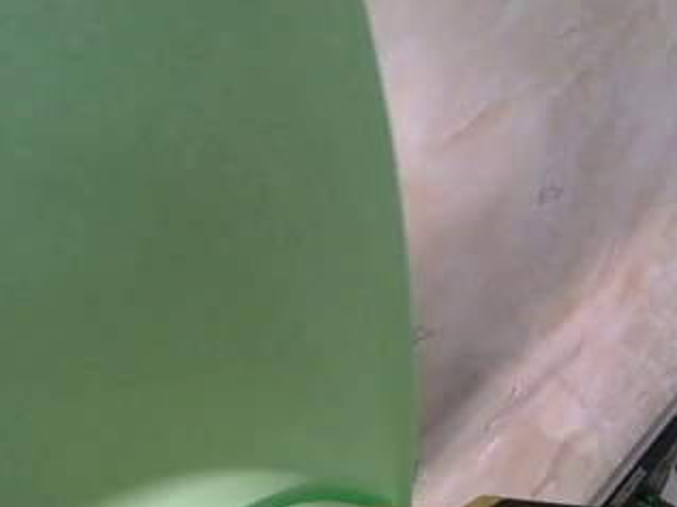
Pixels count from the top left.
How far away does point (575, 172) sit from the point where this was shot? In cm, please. Point (575, 172) sits 21.1 cm from the camera.
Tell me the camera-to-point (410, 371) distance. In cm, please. The camera is separated from point (410, 371) by 17.5 cm.
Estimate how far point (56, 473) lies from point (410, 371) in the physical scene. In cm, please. distance from point (410, 371) to point (56, 473) is roughly 8.9 cm
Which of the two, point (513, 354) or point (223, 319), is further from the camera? Of point (513, 354) and point (223, 319), the more distant from the viewpoint is point (513, 354).
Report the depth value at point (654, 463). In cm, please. The estimated depth of point (654, 463) from the camera is 49.3 cm.
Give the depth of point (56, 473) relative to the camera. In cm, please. Seen from the camera, point (56, 473) lies at a depth of 10.1 cm.
